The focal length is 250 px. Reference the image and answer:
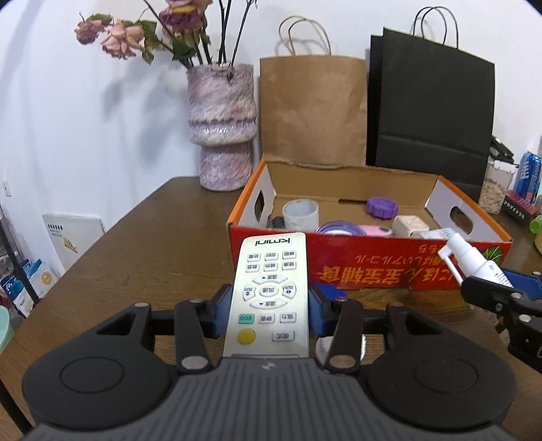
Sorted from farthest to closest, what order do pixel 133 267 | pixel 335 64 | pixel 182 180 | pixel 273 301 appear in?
pixel 182 180
pixel 335 64
pixel 133 267
pixel 273 301

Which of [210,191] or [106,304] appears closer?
[106,304]

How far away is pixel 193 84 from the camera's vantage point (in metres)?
0.379

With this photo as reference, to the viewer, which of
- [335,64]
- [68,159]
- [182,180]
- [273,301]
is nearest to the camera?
[273,301]

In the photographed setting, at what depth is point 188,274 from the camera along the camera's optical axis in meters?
0.275

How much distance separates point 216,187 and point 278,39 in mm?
339

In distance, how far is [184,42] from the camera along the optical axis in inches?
13.55

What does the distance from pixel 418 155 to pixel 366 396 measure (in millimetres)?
455

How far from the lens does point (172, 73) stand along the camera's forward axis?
479 millimetres

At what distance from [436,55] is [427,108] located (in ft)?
0.360

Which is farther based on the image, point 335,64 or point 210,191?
point 210,191

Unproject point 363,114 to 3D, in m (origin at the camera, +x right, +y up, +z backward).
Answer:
(0.174, 0.209, -0.415)

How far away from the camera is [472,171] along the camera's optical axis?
374 millimetres

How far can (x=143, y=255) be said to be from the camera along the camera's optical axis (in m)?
0.305

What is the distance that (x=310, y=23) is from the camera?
0.390 metres

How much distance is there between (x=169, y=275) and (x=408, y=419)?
279 mm

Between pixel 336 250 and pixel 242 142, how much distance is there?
0.296m

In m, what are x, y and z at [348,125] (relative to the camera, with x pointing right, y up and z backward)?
(0.145, 0.186, -0.424)

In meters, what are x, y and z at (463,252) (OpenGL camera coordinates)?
(0.144, -0.019, -0.147)

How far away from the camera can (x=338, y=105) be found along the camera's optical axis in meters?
0.413

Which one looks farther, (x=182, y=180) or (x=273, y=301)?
(x=182, y=180)

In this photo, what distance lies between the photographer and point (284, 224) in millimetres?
317
